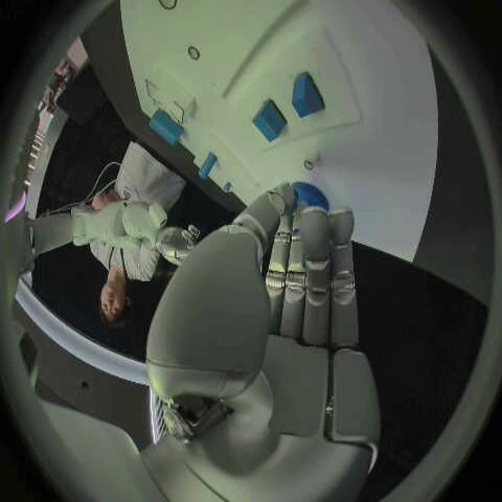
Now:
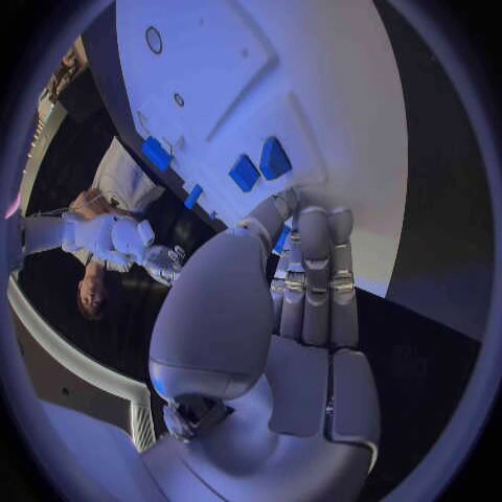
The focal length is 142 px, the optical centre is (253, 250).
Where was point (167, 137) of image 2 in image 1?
[179, 101]
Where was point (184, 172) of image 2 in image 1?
[195, 143]
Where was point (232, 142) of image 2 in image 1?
[255, 89]
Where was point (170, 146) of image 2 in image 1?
[182, 111]
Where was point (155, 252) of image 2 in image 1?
[168, 233]
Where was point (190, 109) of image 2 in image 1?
[207, 59]
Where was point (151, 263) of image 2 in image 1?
[164, 244]
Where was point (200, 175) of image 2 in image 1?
[214, 141]
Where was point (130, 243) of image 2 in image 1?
[141, 226]
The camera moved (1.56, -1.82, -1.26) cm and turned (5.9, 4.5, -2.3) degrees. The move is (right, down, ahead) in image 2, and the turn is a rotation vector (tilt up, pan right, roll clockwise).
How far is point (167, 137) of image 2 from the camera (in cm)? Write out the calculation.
Same point in image 1: (179, 101)
Lens distortion: too large to triangulate
Depth ≈ 13.6 cm
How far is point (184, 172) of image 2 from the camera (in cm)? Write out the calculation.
Same point in image 1: (195, 143)
Lens distortion: too large to triangulate
Depth ≈ 24.5 cm
